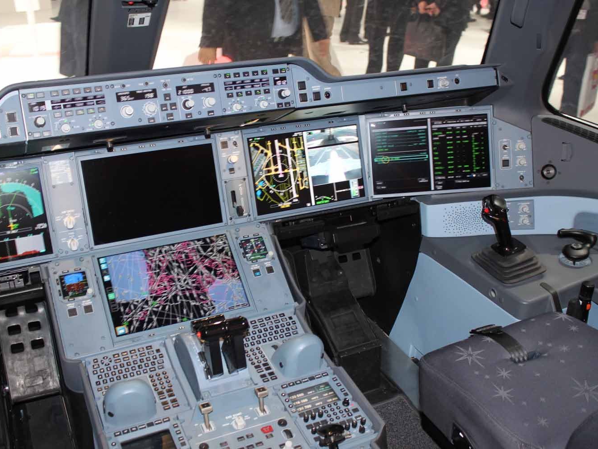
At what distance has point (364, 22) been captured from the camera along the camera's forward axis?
11.4 ft

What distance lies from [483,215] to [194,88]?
1.41m

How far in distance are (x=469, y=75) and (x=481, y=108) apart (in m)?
0.23

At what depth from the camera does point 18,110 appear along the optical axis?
7.03 ft

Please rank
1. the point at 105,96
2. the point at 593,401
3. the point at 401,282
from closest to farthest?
1. the point at 593,401
2. the point at 105,96
3. the point at 401,282

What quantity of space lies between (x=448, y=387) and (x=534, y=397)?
0.81 feet

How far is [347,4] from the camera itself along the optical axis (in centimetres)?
338

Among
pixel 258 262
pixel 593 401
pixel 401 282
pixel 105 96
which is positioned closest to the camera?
pixel 593 401

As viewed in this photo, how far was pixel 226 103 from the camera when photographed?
243 centimetres

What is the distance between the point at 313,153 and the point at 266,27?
0.78m

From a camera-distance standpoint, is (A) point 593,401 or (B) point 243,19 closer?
(A) point 593,401

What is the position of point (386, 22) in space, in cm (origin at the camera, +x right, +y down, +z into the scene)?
(51, -118, 351)

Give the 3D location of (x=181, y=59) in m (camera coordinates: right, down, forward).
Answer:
(-0.58, -0.81, 2.93)

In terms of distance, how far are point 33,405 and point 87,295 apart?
625 millimetres

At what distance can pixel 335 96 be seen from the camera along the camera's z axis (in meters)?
2.58

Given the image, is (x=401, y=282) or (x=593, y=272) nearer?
(x=593, y=272)

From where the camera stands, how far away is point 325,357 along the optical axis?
2.38m

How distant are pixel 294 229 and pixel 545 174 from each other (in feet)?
4.23

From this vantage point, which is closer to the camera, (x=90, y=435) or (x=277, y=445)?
(x=277, y=445)

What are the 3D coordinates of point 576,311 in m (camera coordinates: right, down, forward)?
(1.16, 0.37, 2.52)

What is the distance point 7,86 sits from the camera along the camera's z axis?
211 centimetres

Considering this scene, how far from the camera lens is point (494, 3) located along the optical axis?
3019 mm

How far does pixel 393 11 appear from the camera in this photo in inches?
136
